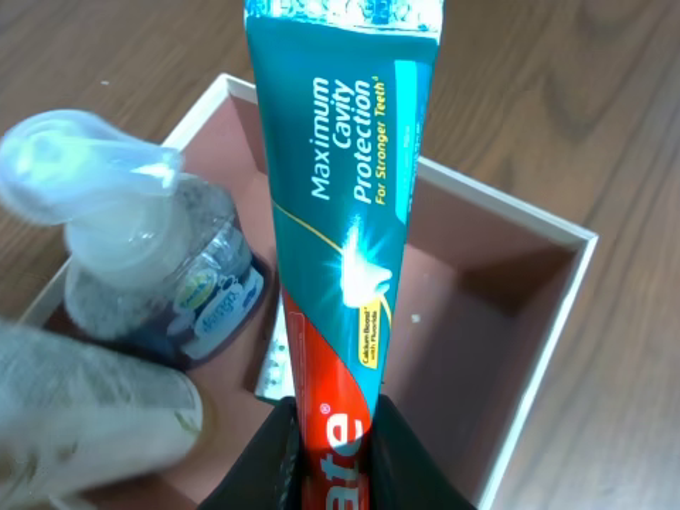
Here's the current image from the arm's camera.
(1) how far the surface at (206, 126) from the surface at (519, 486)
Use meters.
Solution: Straight line: 0.244 meters.
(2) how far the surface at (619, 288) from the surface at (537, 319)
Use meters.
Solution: Straight line: 0.104 meters.
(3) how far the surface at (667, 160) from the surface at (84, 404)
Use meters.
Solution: Straight line: 0.357 meters.
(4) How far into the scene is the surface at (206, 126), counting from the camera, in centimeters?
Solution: Somewhere near 22.9 centimeters.
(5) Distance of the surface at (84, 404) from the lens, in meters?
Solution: It's roughly 0.135 meters from the lens.
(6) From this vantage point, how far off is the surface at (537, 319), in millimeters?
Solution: Roughly 209 millimeters from the viewpoint.
